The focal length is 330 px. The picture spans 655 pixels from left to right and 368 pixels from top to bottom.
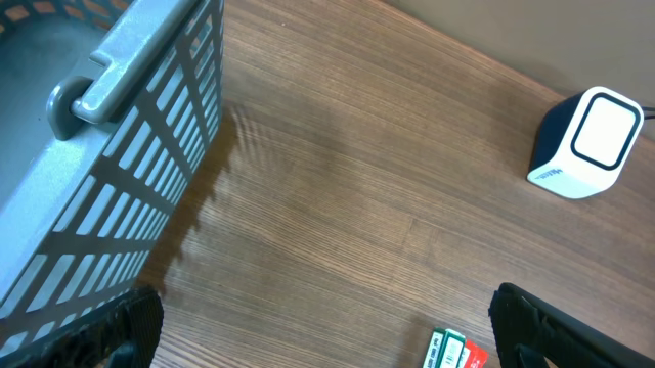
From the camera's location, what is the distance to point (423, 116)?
0.45 metres

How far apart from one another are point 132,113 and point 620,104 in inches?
20.44

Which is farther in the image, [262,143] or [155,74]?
[262,143]

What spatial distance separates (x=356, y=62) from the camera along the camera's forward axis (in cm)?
45.2

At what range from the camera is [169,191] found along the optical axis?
0.28m

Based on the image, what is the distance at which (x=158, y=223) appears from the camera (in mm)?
297

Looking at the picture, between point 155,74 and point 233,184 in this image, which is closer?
point 155,74

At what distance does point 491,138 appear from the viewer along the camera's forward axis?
462 mm

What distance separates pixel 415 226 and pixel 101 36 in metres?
0.43

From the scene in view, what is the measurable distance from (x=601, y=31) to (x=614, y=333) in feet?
1.27

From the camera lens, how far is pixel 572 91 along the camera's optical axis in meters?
0.50

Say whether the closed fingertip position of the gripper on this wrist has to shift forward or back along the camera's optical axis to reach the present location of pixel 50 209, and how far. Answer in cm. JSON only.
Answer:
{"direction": "forward", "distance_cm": 2.4}

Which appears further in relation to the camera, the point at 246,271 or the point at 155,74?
the point at 246,271

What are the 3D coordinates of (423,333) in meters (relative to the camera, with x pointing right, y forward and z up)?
(0.112, 0.386, -0.173)

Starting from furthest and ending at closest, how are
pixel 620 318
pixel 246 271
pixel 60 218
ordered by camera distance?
pixel 620 318 > pixel 246 271 > pixel 60 218

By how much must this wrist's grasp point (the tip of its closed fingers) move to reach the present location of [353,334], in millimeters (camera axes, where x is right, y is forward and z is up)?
(31, 277, -135)

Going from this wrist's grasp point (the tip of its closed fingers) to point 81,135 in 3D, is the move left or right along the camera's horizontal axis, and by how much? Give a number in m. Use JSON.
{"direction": "left", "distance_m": 0.090}

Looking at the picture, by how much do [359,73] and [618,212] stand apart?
1.379ft

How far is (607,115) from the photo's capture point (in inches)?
15.84

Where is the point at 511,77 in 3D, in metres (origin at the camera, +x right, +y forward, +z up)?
(0.275, 0.492, 0.162)

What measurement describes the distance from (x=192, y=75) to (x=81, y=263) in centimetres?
12.3

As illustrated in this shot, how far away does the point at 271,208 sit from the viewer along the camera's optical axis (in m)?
0.39

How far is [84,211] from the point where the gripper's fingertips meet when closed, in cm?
12.3

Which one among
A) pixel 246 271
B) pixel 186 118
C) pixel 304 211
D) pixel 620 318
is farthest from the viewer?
pixel 620 318

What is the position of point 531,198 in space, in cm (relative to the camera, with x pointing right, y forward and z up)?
(28.0, 45.1, -1.9)

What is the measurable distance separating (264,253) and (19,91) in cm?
31.1

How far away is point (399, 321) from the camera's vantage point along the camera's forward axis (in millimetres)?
384
